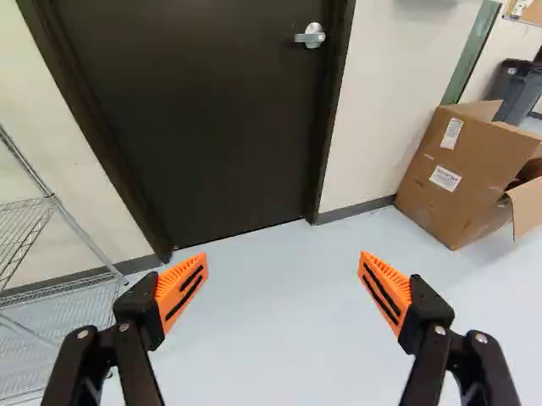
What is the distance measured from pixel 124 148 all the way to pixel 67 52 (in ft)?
1.082

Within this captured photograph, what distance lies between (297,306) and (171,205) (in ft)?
2.740

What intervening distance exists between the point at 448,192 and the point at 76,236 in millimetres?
1973

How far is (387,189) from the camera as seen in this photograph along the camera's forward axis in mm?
1471

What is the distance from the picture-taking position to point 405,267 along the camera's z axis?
1161 mm

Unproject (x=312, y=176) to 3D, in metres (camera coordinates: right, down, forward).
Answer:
(0.215, -0.224, 1.235)

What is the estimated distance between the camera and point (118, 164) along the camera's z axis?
2.637ft

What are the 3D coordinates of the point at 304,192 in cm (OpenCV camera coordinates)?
(17.6, -13.5, 133.3)

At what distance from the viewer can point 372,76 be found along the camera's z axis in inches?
36.55

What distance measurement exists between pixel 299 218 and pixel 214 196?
0.636 meters

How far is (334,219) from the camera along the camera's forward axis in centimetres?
145.5

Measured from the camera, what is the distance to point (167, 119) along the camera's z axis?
83.0cm

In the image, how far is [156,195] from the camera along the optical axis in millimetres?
1010

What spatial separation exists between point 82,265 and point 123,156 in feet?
2.104

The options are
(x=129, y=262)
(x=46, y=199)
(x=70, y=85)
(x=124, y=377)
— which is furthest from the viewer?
(x=129, y=262)

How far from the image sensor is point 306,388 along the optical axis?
0.757 meters

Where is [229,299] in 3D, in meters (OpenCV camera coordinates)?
(-0.247, 0.443, 1.021)

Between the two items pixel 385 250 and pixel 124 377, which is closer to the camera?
pixel 124 377

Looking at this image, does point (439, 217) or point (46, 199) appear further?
point (439, 217)

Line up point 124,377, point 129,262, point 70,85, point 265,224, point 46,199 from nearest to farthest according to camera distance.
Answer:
point 124,377 < point 70,85 < point 46,199 < point 129,262 < point 265,224

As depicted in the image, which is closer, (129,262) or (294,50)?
(294,50)

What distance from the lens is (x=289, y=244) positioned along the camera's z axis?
4.239 ft

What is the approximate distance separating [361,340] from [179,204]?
43.27 inches
